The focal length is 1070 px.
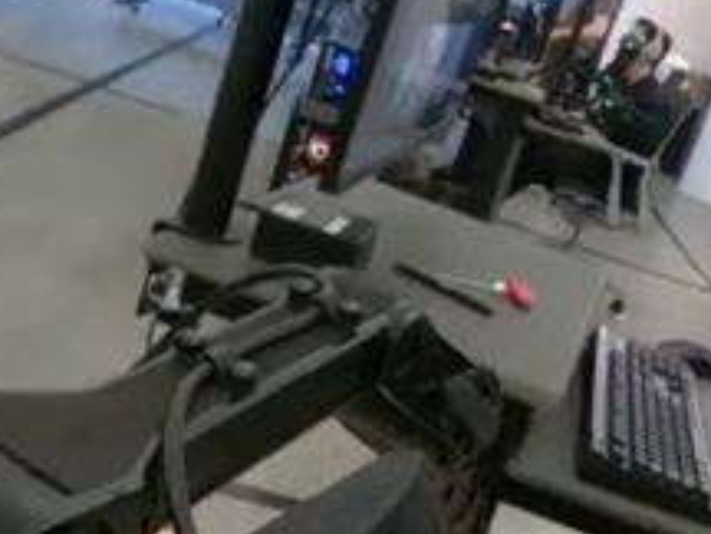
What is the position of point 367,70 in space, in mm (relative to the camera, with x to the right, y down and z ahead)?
(15, -176, 985)

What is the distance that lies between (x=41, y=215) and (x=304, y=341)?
3534 mm

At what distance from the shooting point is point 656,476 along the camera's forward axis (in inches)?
40.93

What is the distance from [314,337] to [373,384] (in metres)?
0.042

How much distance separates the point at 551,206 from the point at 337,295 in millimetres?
4572

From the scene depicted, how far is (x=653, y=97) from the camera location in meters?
5.279

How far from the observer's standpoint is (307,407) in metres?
0.408

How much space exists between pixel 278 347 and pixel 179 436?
0.074 meters

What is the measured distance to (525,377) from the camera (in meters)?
1.071

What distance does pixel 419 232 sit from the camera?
1.403 metres

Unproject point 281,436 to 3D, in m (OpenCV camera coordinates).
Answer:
(-0.025, 0.061, 0.397)

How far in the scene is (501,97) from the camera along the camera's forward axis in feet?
11.825

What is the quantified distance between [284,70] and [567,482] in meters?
3.136

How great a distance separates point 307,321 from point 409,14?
2.166 feet

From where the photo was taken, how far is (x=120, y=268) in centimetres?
360.7

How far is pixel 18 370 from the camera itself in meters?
2.836

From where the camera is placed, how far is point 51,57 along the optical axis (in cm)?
558.7

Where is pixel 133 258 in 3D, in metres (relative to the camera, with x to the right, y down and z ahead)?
(-0.695, -0.024, 3.716)
